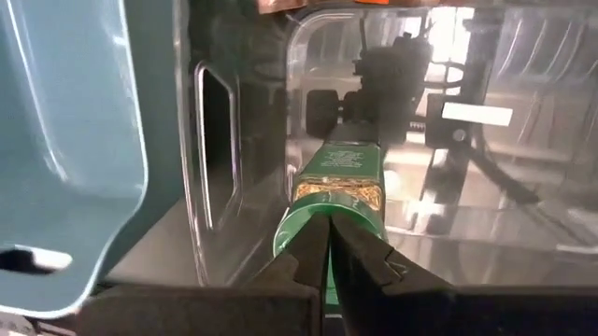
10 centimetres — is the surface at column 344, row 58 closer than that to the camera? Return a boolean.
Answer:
False
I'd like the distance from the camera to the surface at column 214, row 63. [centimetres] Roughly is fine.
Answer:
Approximately 13 centimetres.
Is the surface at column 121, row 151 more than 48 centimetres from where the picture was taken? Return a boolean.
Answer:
False
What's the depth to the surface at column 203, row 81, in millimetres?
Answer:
Approximately 122 millimetres.
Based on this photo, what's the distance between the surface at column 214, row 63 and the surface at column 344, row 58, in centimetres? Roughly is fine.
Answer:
Approximately 10 centimetres.
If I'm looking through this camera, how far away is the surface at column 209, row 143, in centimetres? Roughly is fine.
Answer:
Approximately 13 centimetres.
